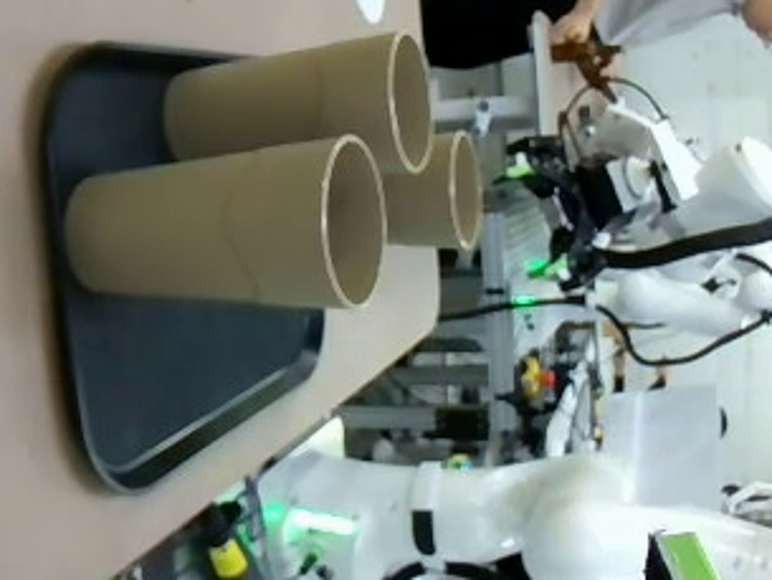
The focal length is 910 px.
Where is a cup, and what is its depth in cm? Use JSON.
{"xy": [282, 224], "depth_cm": 42.0}
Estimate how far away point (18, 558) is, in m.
0.447
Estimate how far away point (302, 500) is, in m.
1.040
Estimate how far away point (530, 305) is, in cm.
236.8
